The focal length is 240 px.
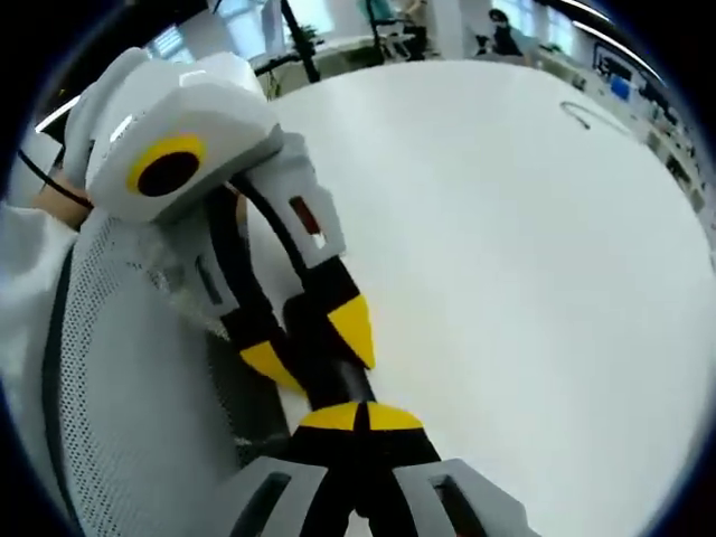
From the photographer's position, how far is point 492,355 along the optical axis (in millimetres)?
128

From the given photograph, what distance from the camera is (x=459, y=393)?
0.406ft

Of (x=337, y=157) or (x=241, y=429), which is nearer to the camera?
(x=241, y=429)

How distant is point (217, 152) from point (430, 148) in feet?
0.76

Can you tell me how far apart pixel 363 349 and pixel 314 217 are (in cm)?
7.3

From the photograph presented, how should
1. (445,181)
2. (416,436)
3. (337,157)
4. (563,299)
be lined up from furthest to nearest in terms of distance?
1. (337,157)
2. (445,181)
3. (563,299)
4. (416,436)

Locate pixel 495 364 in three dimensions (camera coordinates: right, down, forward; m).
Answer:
(0.085, 0.048, 0.125)

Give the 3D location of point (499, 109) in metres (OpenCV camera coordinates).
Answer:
(0.225, -0.287, 0.248)

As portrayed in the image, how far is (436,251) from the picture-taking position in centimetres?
16.6

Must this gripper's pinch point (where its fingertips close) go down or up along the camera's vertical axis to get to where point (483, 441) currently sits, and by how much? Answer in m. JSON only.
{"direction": "down", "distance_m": 0.037}

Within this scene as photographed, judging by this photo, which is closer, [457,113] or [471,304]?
[471,304]

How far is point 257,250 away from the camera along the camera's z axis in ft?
0.67

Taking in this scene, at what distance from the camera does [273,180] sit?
9.8 cm

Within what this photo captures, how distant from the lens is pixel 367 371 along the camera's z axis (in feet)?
0.46

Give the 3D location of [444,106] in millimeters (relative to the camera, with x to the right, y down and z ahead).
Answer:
(129, -273, 263)

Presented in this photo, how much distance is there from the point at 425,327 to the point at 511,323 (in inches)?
2.37

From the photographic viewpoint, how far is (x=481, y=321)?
0.14 m

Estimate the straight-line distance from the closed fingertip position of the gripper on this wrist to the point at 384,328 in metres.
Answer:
0.04

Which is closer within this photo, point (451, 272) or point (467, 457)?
point (467, 457)

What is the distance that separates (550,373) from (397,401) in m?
0.11

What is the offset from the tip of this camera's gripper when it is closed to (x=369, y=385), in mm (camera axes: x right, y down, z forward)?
(-5, 3, 5)

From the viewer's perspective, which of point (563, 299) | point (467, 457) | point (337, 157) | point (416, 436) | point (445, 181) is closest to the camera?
point (416, 436)

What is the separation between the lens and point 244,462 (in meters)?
0.13

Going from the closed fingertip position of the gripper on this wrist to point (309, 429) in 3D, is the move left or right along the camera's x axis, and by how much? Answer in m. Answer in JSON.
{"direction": "left", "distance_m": 0.029}

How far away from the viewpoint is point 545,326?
12.5 cm

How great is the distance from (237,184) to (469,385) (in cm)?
17.0

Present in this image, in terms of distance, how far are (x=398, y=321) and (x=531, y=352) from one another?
3.73 inches
